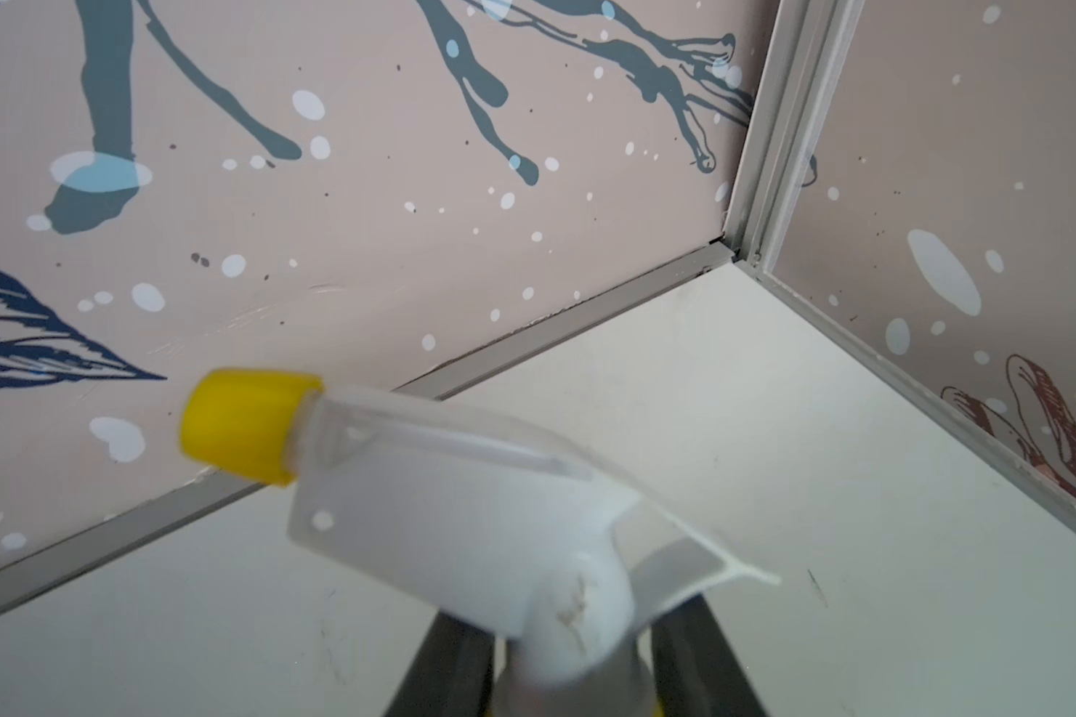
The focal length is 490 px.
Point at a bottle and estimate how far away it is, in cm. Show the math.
Pixel: (388, 466)
Opposite edges: (217, 370), (637, 657)
Span in pixels = sqrt((637 - 217)^2 + (657 - 370)^2) = 509 px
Actual span ≈ 7.0 cm
Distance = focal length * actual span / span in pixels = 490 * 7.0 / 509 = 6.7 cm
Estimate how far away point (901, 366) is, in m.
0.396
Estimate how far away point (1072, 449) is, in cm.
31.5
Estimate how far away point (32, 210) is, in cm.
20.4
